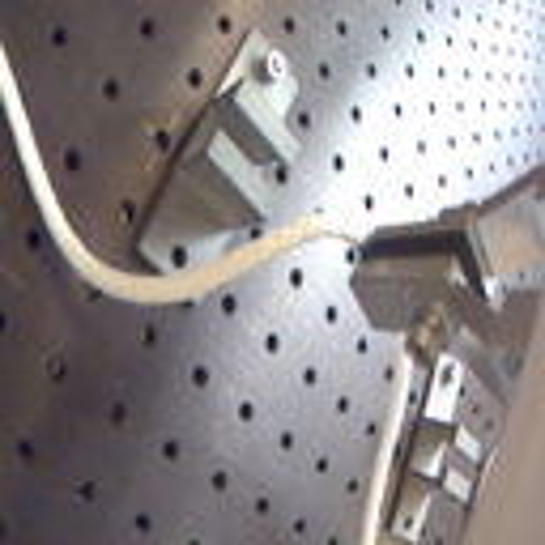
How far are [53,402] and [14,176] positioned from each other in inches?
2.27

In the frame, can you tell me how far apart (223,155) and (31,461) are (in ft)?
0.330

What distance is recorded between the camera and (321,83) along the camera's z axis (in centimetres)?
20.3

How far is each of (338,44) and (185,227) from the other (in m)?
0.109

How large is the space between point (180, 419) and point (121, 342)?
3.2 cm

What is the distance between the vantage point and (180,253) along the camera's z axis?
166 mm

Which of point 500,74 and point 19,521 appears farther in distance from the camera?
point 500,74

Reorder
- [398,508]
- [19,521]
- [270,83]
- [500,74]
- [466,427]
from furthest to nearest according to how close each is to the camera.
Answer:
[500,74] → [466,427] → [398,508] → [270,83] → [19,521]

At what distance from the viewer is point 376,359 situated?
223 millimetres

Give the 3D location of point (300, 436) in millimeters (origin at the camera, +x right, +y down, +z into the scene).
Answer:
(11, 54, 195)

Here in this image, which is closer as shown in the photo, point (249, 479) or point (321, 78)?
point (249, 479)

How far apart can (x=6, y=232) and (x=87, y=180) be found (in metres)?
0.031

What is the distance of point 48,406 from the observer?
134 mm

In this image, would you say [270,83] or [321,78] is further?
[321,78]

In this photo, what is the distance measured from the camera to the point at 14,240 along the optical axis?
0.129 metres

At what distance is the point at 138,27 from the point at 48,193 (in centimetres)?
5.9

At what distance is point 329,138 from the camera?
0.205m

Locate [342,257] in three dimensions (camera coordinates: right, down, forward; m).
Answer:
(0.031, -0.006, 0.209)

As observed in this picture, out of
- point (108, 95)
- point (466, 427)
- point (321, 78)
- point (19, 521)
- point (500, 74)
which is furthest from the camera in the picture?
point (500, 74)

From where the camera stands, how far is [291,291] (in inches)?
7.57

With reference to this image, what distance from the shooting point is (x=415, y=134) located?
0.244 m

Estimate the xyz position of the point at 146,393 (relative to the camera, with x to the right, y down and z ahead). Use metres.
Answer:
(-0.047, 0.032, 0.155)

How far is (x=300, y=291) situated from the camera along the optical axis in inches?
7.68
